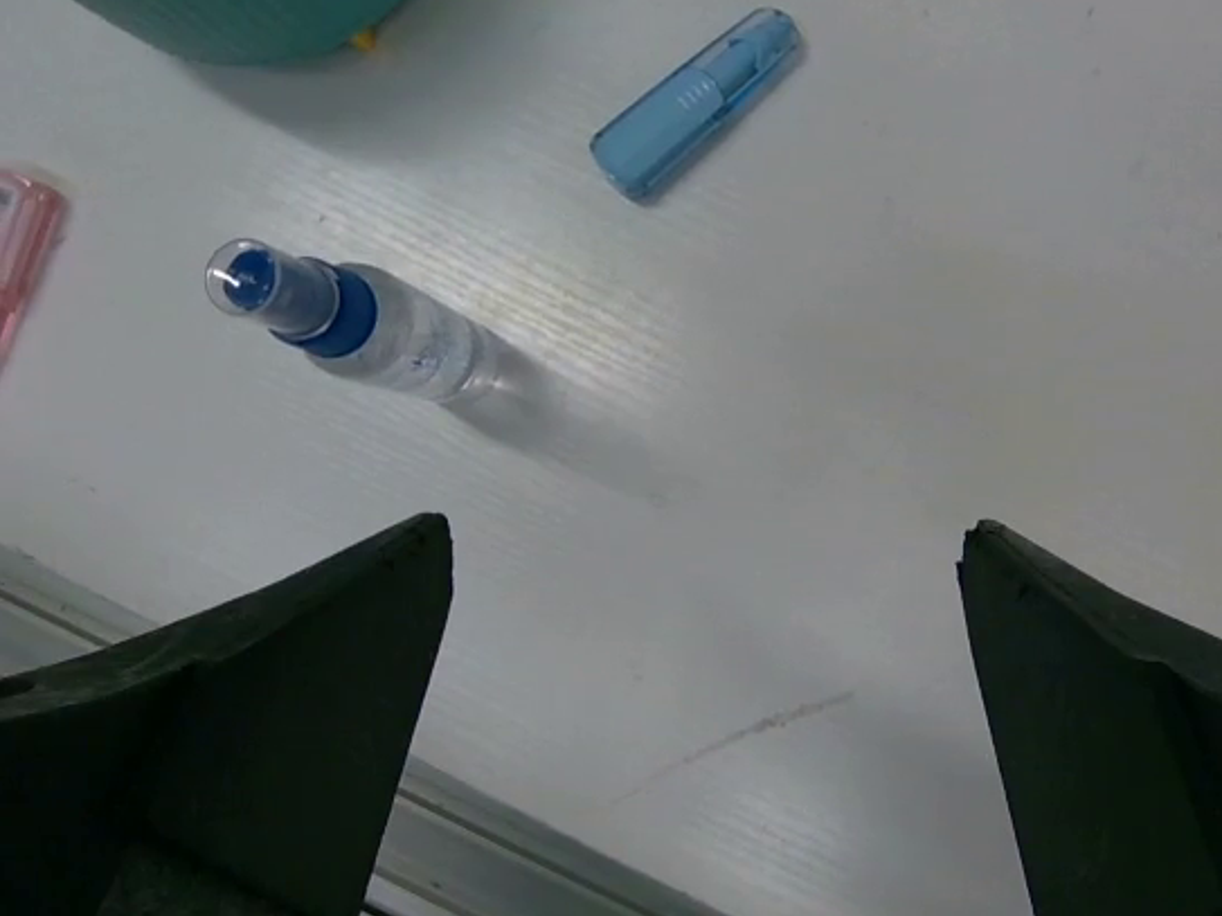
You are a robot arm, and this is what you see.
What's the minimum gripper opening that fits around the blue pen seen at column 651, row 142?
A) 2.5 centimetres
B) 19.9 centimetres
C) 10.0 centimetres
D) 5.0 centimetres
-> A)
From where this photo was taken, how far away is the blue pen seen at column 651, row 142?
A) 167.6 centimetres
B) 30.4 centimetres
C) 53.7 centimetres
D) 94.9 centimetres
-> B)
